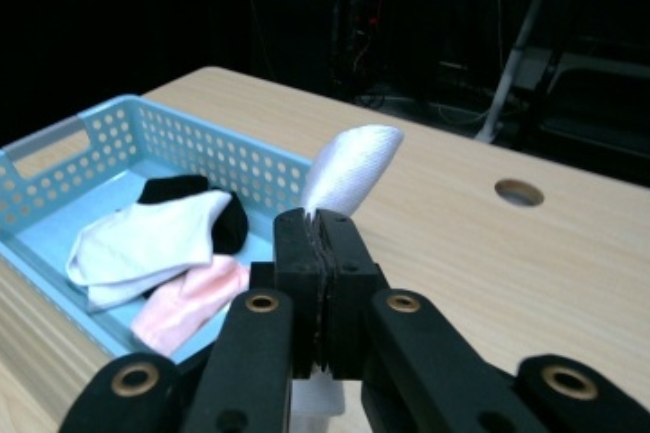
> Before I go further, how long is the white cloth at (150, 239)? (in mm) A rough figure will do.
143 millimetres.
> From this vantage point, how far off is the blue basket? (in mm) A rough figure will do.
395 millimetres.
